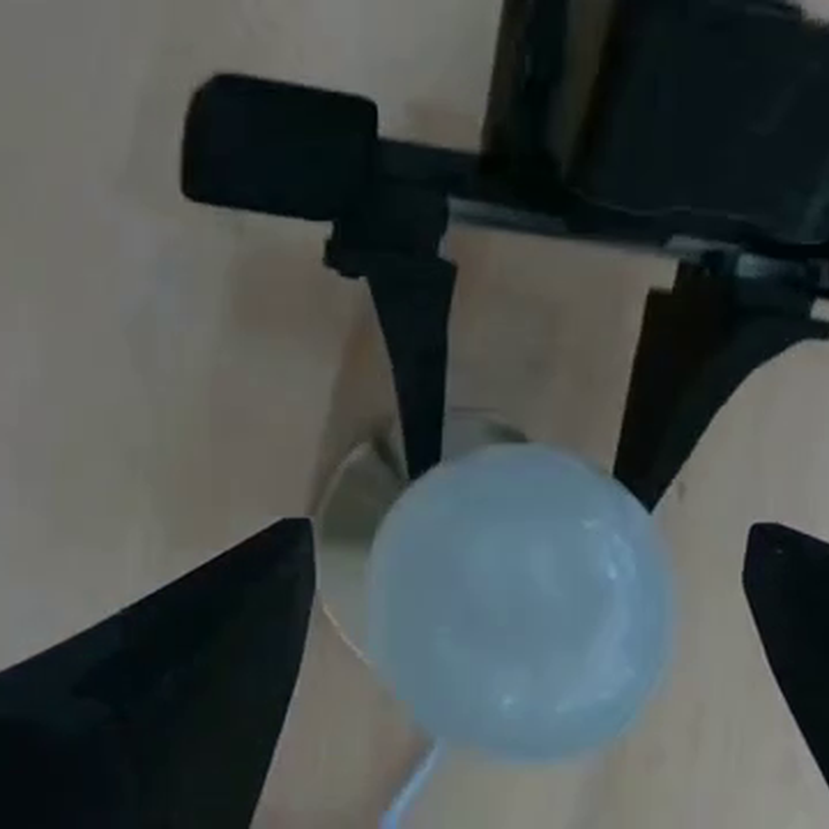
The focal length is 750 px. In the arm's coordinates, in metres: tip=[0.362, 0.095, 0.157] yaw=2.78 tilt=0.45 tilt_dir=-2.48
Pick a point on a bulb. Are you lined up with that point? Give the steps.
Bulb: pixel (519, 599)
Going straight down, the gripper lands at: (487, 527)
Gap right in the image ≈ 0.006 m
Gap up in the image ≈ -0.013 m
Image right, in the arm's axes = (cos(yaw), sin(yaw)) = (cos(2.78), sin(2.78)) = (-0.935, 0.354)
Image up, in the arm's axes = (-sin(yaw), cos(yaw)) = (-0.354, -0.935)
Move = gap right × image right + gap up × image up = 0.006 × (-0.935, 0.354) + (-0.013) × (-0.354, -0.935) = (-0.001, 0.014) m
New position = tip + move = (0.362, 0.095) + (-0.001, 0.014) = (0.361, 0.109) m
Distance to move = √((-0.001)² + 0.014²) = 0.014 m
Lined up (within 0.02 m)? 0.014 < 0.02, so yes
